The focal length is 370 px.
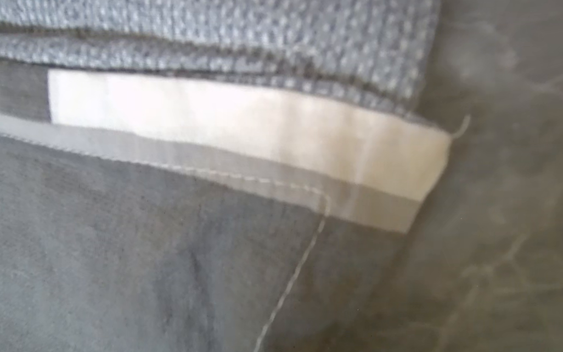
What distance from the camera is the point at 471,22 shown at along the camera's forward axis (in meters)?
0.078

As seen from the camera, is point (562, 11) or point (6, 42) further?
point (6, 42)

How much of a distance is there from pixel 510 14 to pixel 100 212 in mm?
98

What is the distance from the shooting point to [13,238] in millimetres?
104

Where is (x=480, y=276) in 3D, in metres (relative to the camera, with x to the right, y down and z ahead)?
(0.041, 0.020, 0.082)

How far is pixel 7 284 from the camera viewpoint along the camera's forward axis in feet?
0.351

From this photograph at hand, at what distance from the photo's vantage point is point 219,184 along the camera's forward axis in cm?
8.4

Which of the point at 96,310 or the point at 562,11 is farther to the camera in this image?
the point at 96,310

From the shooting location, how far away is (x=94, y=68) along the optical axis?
86 mm

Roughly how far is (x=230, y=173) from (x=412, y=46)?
0.043 metres

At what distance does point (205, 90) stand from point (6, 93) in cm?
6.2

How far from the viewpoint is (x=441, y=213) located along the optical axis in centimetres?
8.3

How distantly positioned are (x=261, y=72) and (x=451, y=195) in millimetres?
46

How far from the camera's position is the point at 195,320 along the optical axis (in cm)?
9.2

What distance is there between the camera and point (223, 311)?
0.293 feet

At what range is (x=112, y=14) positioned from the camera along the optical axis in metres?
0.086

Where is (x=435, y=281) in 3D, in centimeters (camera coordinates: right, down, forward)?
(3.3, 2.2, 8.4)

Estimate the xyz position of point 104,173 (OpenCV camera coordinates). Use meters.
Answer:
(-0.046, -0.001, 0.091)

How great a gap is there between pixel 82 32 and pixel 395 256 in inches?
3.58
